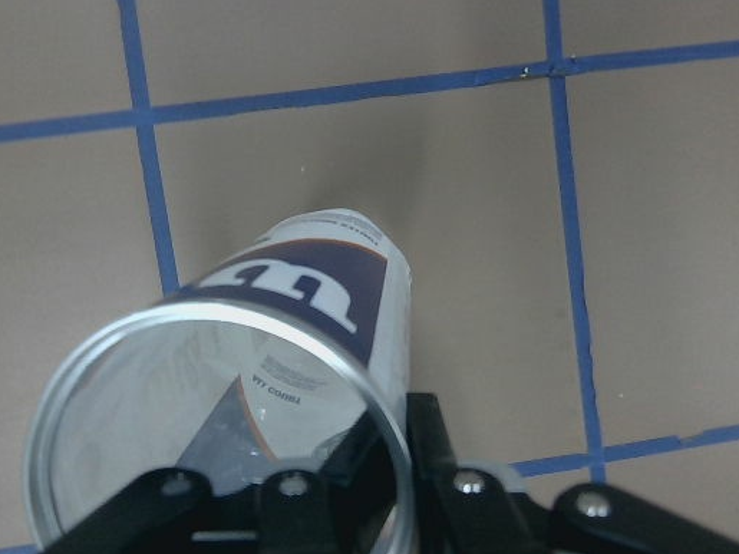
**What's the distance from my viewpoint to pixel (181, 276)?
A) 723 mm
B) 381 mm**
B) 381 mm

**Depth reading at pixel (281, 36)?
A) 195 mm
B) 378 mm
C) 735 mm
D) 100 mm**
B) 378 mm

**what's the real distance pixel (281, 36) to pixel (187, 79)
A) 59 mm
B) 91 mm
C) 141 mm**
A) 59 mm

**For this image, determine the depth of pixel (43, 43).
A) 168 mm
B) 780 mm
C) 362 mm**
C) 362 mm

